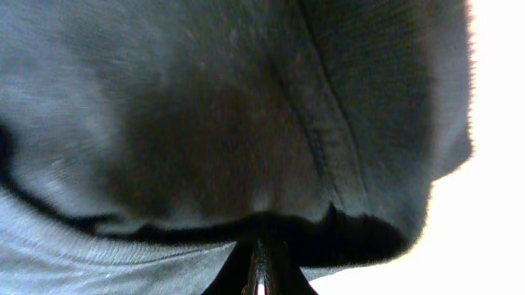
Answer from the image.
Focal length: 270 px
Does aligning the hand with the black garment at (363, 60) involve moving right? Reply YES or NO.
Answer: YES.
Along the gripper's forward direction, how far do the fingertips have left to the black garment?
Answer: 0.8 inches.
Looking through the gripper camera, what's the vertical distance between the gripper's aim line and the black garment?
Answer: 2.4 inches up.
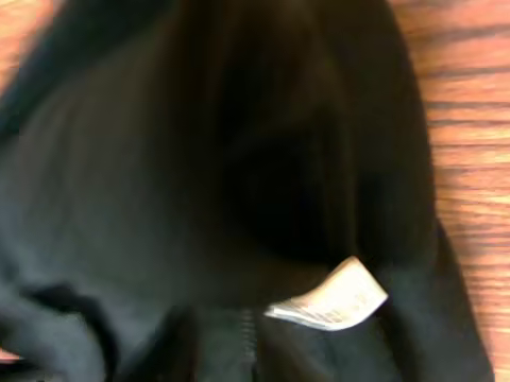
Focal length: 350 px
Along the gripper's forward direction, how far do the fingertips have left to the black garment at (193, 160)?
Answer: 1.1 inches.
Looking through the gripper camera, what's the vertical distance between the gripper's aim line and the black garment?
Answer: 1.4 inches up.
